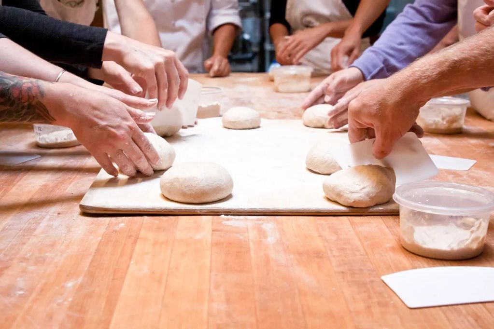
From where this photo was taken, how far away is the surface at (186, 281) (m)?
0.941 m
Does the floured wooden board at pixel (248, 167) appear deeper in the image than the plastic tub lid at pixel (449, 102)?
no
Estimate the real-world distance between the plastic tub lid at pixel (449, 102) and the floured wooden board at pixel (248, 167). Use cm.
48.7 cm
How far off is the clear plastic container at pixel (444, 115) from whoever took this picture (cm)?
150.4 cm
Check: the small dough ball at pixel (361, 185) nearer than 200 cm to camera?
yes
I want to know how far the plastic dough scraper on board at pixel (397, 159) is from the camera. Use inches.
46.2 in
